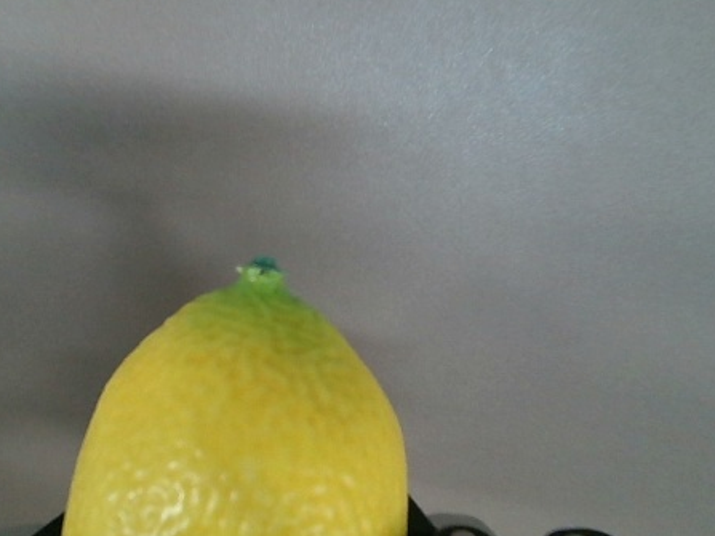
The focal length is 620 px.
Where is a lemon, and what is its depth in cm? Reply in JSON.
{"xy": [237, 493], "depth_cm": 8.4}
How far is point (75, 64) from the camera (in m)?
0.210
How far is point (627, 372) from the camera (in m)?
0.229
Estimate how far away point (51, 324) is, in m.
0.231
